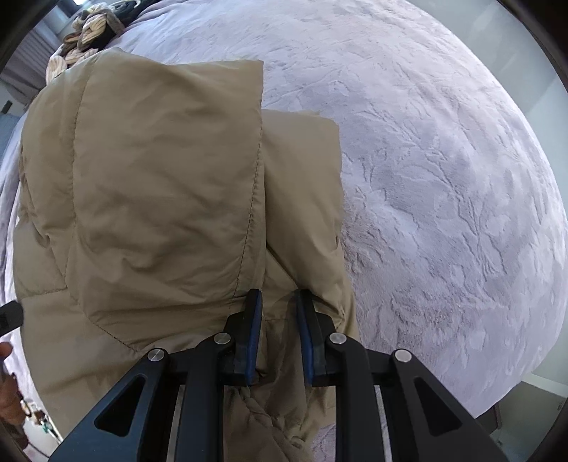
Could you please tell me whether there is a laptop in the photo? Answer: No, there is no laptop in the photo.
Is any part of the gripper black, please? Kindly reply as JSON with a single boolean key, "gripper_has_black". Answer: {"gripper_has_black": true}
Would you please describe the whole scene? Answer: A tan or khaki garment lies folded on a pale, textured cover that looks like a bedspread. Black gripper fingers reach in from the bottom of the picture and meet the fabric. Some patterned items are partly visible at the upper left, and the round edge of the camera's view darkens the corners.
Give me the range from the camera to the point located at (153, 185). Tell me briefly. Answer: Roughly 3.1 inches from the viewpoint.
